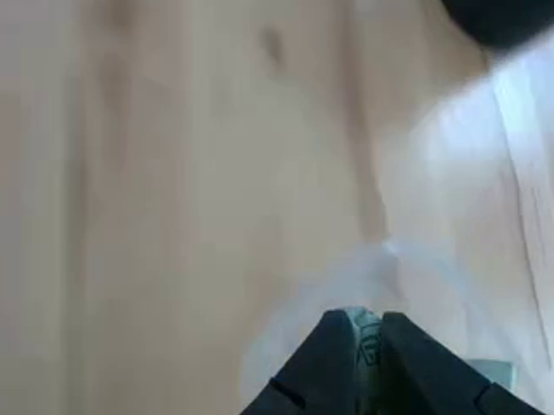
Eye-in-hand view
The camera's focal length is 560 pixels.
[request] Does the gap between the lens and the surface at (x=219, y=177) exceed 30 centimetres?
[reply] no
[request] Camera distance of the surface at (x=433, y=68) (centimetres)? Leave out the unit.
[reply] 30.5
[request] Quick one: depth of the surface at (x=323, y=0) (centimetres)? Leave out the unit.
[reply] 28.2
[request] What's the depth of the surface at (x=35, y=353) in this frame (centimetres)? Leave out the unit.
[reply] 17.6
